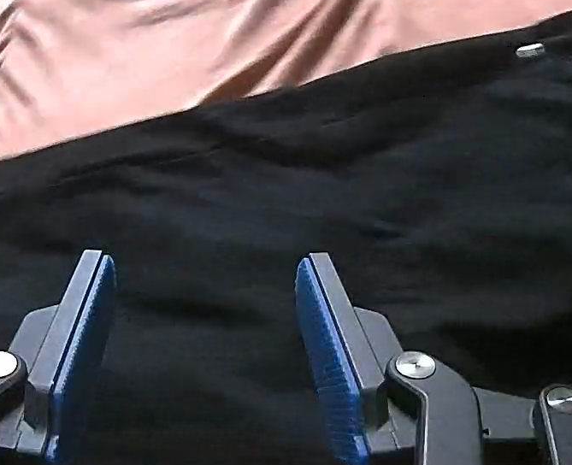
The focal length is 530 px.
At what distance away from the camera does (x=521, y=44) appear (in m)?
0.334

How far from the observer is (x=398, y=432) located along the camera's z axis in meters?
0.080

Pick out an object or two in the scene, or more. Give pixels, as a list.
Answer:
- black pants [296, 205]

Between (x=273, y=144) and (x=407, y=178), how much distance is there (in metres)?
0.090

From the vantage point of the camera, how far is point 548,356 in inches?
9.32

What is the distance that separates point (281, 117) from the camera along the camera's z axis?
1.157 feet

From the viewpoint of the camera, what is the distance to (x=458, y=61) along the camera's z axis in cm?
33.6

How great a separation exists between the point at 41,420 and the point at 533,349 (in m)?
0.231

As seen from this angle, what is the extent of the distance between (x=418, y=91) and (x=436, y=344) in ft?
0.563

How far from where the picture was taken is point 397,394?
84 millimetres

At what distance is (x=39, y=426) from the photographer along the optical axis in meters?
0.073

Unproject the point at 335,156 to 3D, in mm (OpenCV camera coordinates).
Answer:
(31, -46, 335)

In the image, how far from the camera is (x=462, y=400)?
0.079 metres

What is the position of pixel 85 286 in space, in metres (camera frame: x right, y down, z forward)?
(-0.040, 0.012, 0.104)
